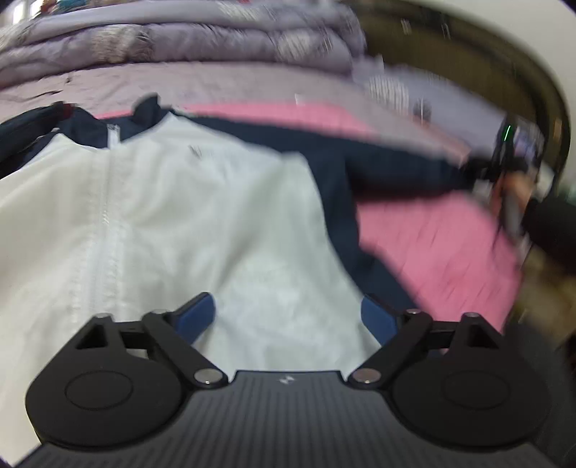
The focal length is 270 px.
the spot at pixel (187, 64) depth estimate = 72.6 centimeters.
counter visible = 0.
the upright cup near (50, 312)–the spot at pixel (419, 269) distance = No upright cup in view.
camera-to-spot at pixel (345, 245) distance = 23.5 centimeters.
